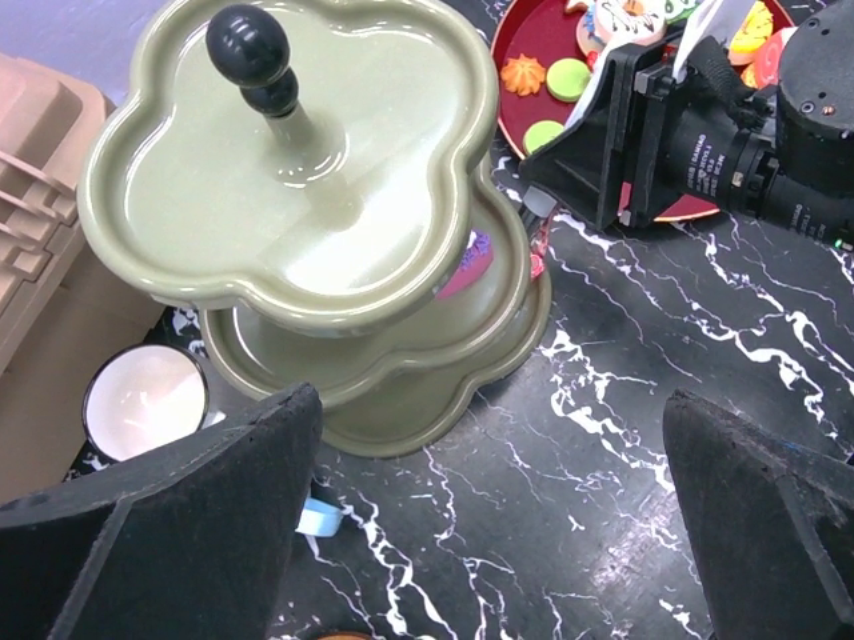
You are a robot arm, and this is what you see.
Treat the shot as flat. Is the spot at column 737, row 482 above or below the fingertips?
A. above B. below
B
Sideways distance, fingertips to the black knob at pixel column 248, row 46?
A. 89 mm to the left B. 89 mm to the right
A
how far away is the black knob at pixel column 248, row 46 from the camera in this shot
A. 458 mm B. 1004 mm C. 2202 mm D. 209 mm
D
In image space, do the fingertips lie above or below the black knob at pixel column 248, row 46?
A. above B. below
B
